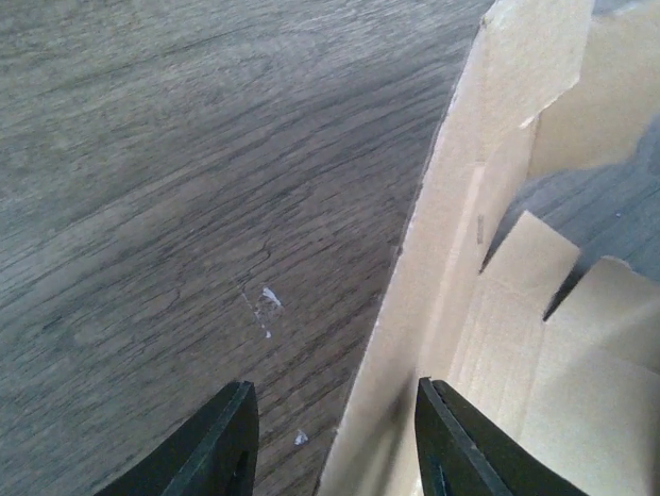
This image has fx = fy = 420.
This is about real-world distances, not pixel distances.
Input: For the log: distance between pixel (127, 396) and pixel (133, 413)?
Output: The straight-line distance between pixel (127, 396) and pixel (133, 413) is 0.8 cm.
Input: Could you tell me how far apart pixel (293, 171) and pixel (261, 213) really are?
Output: distance from pixel (293, 171) to pixel (261, 213) is roughly 2.8 cm
Input: From the camera, how far is pixel (77, 20)?
Output: Relative to the camera, pixel (77, 20) sits at a depth of 22.0 cm.
Input: the depth at pixel (293, 171)?
Output: The estimated depth of pixel (293, 171) from the camera is 21.5 cm.
Input: Based on this photo, what's the distance between pixel (77, 20) and pixel (643, 321)?
Output: As the crow flies, pixel (77, 20) to pixel (643, 321) is 33.2 cm.
Input: what depth is pixel (643, 321) at
Output: From where the picture was taken, pixel (643, 321) is about 20.6 cm away.
